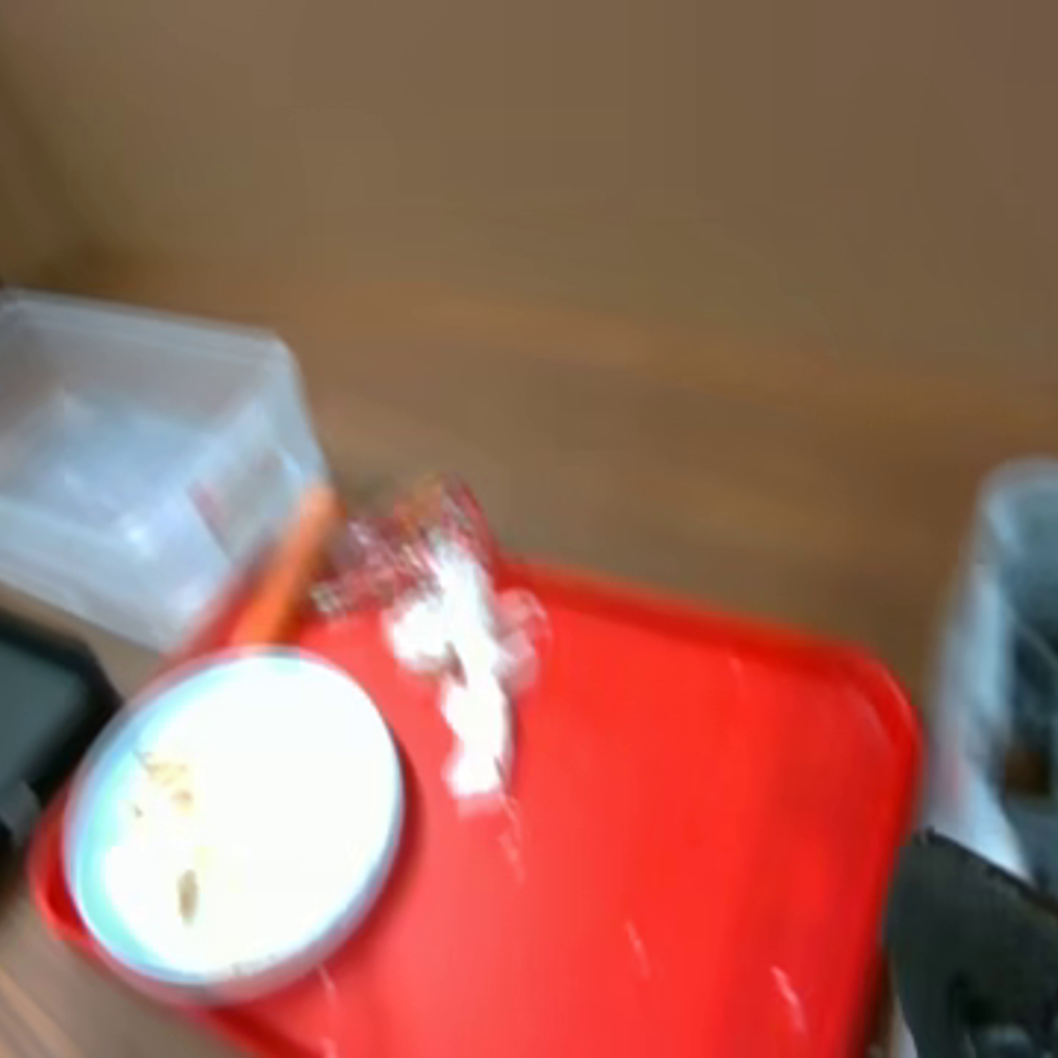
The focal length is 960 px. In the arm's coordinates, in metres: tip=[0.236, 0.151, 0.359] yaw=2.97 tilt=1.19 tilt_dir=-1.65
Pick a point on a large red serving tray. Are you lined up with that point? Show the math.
Large red serving tray: at (633, 915)
Going straight down, the gripper lands: below the picture
Error right in the picture ~ 0.014 m
Error up in the picture ~ 0.130 m
Picture right, in the arm's axes = (cos(yaw), sin(yaw)) = (cos(2.97), sin(2.97)) = (-0.985, 0.171)
Picture up, in the arm's axes = (-sin(yaw), cos(yaw)) = (-0.171, -0.985)
Move = error right * picture right + error up * picture up = 0.014 * (-0.985, 0.171) + 0.130 * (-0.171, -0.985) = (-0.036, -0.126) m
Target = tip + move = (0.236, 0.151) + (-0.036, -0.126) = (0.200, 0.025) m
Distance to move = sqrt((-0.036)**2 + (-0.126)**2) = 0.131 m
Lined up (within 0.02 m)? 0.131 >= 0.02, so no
